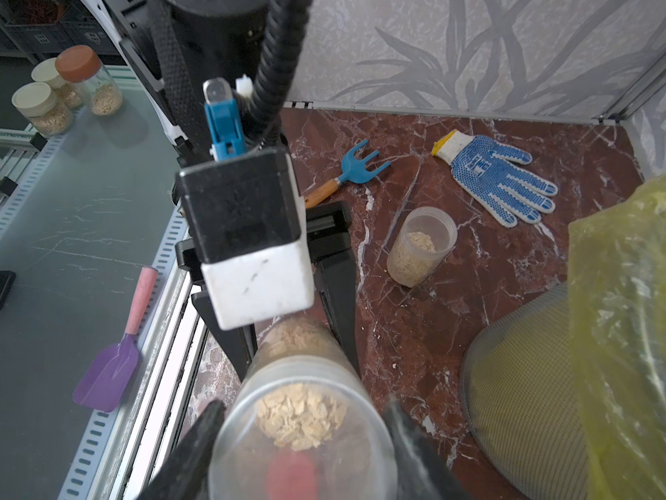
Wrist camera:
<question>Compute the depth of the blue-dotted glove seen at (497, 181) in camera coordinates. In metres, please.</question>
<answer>0.552 metres</answer>
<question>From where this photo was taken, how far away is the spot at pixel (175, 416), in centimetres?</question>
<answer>38.0 centimetres</answer>
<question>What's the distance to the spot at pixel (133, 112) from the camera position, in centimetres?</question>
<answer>61.9 centimetres</answer>
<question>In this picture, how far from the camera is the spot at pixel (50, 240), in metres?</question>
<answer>0.480 metres</answer>
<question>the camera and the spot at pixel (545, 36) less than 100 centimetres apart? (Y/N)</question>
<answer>Y</answer>
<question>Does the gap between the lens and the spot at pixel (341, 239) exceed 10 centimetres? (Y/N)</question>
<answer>Y</answer>
